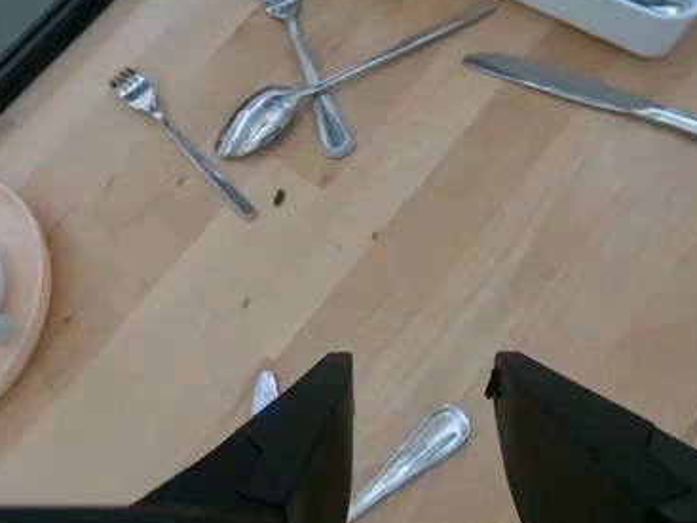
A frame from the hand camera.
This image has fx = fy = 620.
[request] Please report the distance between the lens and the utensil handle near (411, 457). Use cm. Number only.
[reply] 30.5
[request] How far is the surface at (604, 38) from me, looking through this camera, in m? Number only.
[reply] 0.370
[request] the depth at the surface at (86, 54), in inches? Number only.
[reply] 18.4
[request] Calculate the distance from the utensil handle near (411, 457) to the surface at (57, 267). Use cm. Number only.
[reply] 25.7
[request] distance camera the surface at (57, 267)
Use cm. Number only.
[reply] 40.1
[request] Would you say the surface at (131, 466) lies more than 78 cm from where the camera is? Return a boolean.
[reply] false
